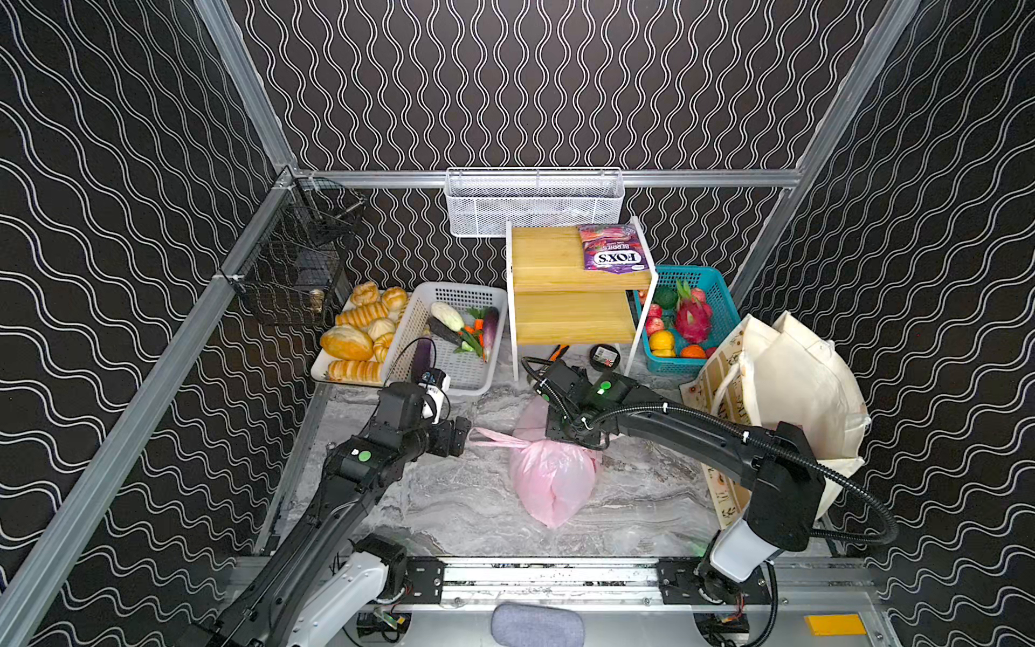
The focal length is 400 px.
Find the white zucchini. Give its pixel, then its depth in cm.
(446, 314), 109.3 cm
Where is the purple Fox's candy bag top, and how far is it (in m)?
(617, 249), 0.817 m
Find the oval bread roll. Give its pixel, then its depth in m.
(342, 342), 1.056 m
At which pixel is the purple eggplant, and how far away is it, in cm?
(490, 324), 107.7 cm
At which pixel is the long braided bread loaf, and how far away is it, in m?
(353, 371), 1.032 m
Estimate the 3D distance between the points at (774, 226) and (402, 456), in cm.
105.3
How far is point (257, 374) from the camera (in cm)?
84.2
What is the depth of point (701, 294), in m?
1.170
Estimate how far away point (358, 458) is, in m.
0.529
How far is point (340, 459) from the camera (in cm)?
52.8
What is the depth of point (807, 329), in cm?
78.1
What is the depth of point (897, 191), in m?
0.709
